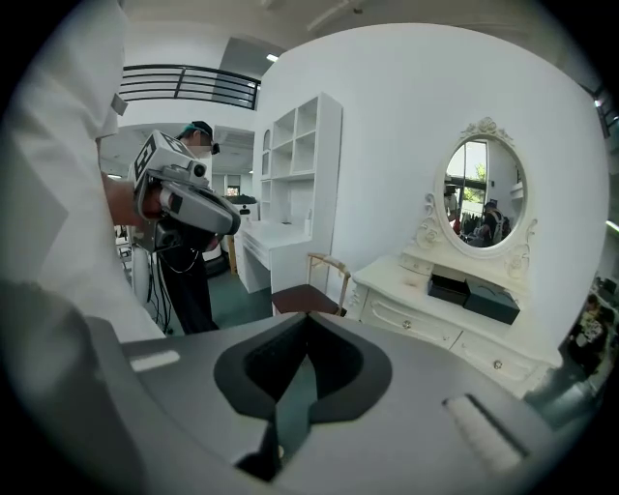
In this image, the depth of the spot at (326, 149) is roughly 40 inches.
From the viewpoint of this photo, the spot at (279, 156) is 57 inches away.
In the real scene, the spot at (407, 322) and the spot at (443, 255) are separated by 18 inches, point to point.
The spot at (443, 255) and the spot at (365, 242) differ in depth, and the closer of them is the spot at (443, 255).
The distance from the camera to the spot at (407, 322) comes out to 19 inches.
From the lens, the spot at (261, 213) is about 71 inches away.
